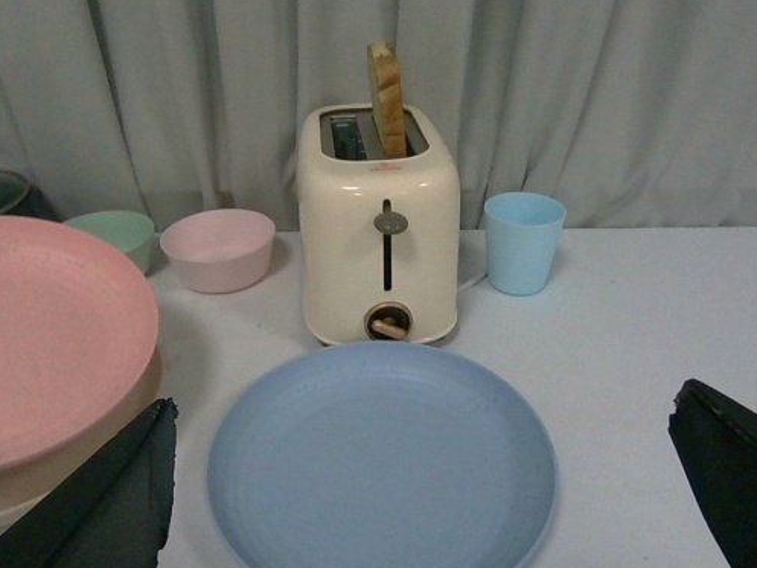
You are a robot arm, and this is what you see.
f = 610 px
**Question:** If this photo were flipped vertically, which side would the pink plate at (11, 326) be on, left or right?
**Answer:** left

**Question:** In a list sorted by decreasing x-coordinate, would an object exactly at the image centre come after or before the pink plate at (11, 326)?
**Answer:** before

